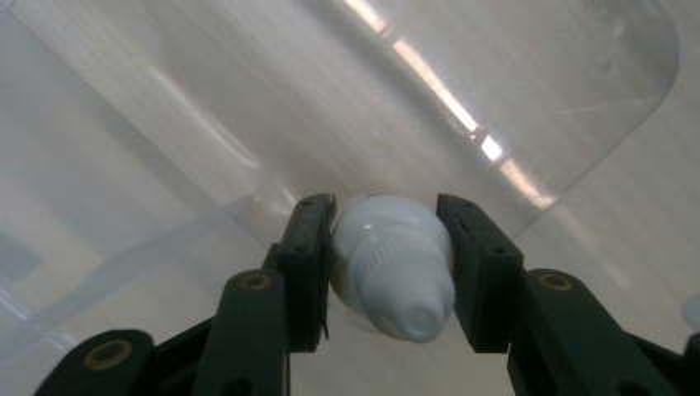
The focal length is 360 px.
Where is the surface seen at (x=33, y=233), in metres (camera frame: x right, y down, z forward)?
(-0.146, 0.017, 0.164)

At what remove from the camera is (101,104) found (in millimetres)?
151

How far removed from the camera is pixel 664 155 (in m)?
0.147

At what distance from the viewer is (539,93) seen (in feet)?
0.471

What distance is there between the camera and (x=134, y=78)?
0.148 metres

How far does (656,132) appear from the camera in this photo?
145 mm

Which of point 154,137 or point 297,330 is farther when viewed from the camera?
point 154,137

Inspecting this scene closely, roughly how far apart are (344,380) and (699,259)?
0.548 feet

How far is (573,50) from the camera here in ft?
0.459

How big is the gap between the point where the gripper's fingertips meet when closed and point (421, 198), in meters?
0.047

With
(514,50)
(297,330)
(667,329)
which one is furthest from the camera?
(667,329)

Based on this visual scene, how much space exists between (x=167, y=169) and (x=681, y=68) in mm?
213

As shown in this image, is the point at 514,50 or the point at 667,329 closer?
the point at 514,50

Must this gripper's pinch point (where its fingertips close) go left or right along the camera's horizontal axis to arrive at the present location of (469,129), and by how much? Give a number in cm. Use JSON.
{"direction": "right", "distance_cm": 4.1}

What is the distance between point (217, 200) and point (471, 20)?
0.128 metres

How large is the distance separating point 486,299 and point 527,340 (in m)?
0.011

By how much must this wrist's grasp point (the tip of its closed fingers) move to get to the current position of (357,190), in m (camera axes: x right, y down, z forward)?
(-0.005, -0.010, 0.042)

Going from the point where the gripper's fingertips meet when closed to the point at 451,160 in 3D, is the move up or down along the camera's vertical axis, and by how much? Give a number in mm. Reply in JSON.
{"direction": "up", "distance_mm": 22}

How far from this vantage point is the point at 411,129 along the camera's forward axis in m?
0.148

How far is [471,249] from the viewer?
79mm

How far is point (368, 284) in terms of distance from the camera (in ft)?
0.239

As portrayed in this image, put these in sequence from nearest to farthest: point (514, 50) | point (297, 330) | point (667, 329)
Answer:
point (297, 330) < point (514, 50) < point (667, 329)

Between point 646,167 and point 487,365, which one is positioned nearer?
point 646,167

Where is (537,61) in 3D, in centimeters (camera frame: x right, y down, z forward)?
(7.4, -5.4, 14.1)

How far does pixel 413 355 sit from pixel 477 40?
14.1 centimetres

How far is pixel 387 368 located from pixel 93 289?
14.5 centimetres

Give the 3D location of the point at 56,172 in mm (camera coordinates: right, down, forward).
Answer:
(-130, -11, 158)
